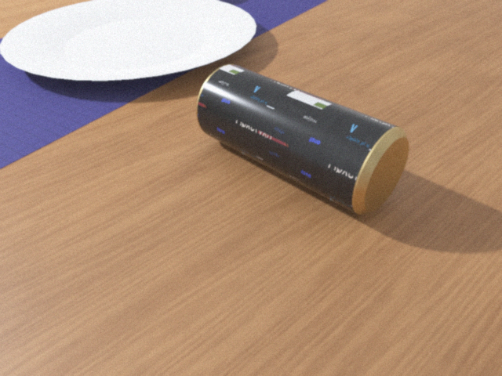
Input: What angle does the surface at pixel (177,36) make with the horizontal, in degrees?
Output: 0
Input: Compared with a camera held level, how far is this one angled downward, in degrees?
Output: 38
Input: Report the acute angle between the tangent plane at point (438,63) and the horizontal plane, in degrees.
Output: 0
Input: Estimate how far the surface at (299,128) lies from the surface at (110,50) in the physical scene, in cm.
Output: 29.2
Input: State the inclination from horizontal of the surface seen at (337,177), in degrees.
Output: 79
